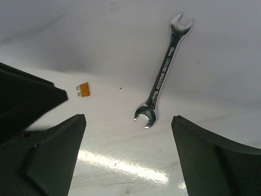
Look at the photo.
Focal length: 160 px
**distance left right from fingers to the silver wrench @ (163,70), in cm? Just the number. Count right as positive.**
4.9

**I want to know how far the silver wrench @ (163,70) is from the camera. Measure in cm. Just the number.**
21.7

